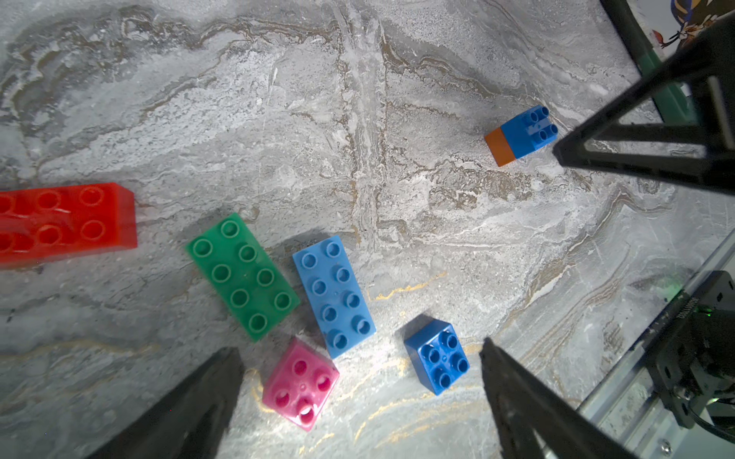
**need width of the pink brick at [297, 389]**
3.4 cm

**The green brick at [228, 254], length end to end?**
Estimated 6.2 cm.

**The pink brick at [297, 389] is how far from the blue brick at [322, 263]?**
They're about 6.6 cm apart.

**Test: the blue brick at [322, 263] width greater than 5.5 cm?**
no

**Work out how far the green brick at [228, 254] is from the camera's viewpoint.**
I'd estimate 14.4 cm.

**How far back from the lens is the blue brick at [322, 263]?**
Looks like 16.1 cm.

